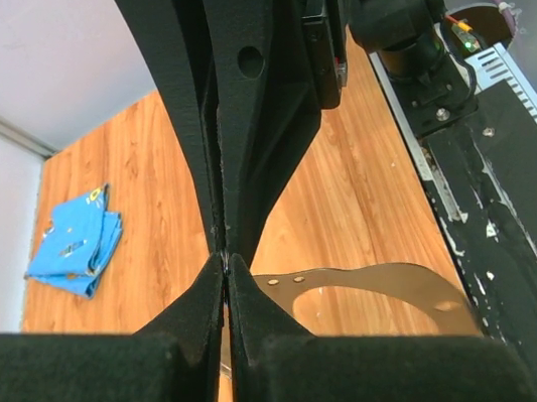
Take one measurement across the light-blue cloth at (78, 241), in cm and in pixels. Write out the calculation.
Real size ≈ 18.8 cm
Endpoints: (59, 287), (102, 187)
Size in the image = √((102 - 59)² + (287 - 187)²) = 109 px
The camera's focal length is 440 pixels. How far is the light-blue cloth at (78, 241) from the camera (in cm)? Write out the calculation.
Distance from the camera = focal length × real size / size in the image = 440 × 18.8 / 109 = 75.9 cm
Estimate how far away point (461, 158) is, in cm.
45.2
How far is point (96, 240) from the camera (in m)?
0.728
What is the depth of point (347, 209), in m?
0.505
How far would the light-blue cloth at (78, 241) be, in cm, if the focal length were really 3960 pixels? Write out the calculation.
Distance from the camera = focal length × real size / size in the image = 3960 × 18.8 / 109 = 683.0 cm
